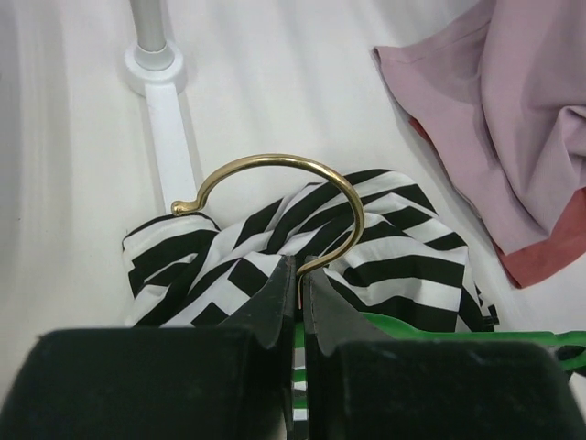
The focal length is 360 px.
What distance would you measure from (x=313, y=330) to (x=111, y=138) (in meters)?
0.330

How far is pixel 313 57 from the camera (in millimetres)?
422

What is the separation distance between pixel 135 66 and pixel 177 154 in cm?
9.7

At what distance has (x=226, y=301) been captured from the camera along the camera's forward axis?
0.247 meters

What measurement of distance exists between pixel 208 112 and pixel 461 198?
0.290 metres

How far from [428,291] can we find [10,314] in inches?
12.84

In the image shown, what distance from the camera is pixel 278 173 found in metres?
0.359

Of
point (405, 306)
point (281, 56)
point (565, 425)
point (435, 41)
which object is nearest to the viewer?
point (565, 425)

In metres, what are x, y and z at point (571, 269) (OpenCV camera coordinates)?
(0.309, 0.055, 0.398)

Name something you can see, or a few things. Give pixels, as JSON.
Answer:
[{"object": "thin green plastic hanger", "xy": [275, 159]}]

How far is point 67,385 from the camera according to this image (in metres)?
0.031

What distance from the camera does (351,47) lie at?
17.38 inches

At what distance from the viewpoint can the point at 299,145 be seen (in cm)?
37.6

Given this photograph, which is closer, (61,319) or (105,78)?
(61,319)

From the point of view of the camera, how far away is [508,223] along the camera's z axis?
36.9 cm

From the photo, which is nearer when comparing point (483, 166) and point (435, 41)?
point (483, 166)

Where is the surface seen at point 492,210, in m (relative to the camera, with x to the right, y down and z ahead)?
(0.202, -0.011, 0.370)

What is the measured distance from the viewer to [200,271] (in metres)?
0.268
